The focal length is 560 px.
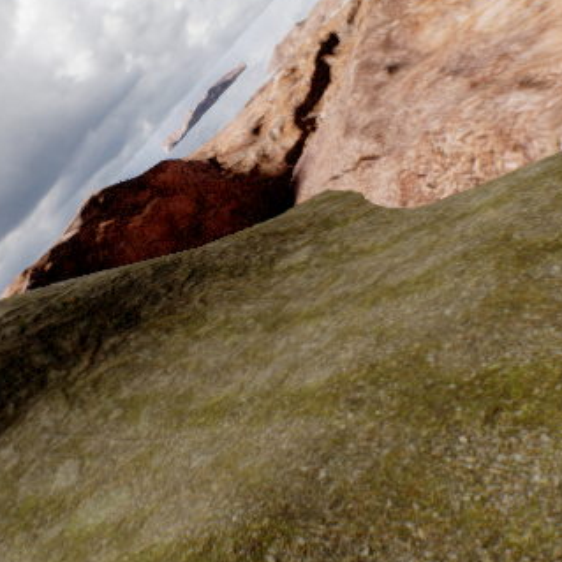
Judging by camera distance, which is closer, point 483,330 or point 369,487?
point 369,487

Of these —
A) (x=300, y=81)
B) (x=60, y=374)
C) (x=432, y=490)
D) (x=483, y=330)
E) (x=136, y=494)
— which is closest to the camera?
(x=432, y=490)

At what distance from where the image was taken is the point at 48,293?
21.0 metres

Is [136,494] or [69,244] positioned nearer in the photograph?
[136,494]

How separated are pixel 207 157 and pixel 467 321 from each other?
48.6 m

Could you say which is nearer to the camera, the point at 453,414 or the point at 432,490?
the point at 432,490

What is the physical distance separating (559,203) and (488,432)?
17.3 feet

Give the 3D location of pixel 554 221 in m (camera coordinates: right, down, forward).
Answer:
(4.06, -1.00, 9.34)

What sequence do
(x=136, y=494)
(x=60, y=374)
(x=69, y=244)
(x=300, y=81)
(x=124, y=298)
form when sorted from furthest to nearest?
1. (x=300, y=81)
2. (x=69, y=244)
3. (x=124, y=298)
4. (x=60, y=374)
5. (x=136, y=494)

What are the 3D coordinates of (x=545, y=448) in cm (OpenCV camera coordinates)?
(220, 137, 556)

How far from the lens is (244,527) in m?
6.15

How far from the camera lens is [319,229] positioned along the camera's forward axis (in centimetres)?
1948

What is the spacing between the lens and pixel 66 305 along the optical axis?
18491 mm

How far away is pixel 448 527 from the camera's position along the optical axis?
5.30 m

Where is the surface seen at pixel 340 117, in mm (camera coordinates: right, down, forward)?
(3316, -9534, 32360)

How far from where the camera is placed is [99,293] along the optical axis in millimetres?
18907

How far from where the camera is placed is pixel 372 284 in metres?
12.1

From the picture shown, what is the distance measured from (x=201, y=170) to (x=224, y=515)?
3809 centimetres

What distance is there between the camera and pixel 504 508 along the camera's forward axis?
5246mm

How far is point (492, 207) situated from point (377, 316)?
3797mm

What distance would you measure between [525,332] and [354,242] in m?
9.28

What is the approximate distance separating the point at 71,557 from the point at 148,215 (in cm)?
2691

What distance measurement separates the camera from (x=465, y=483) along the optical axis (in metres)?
5.64
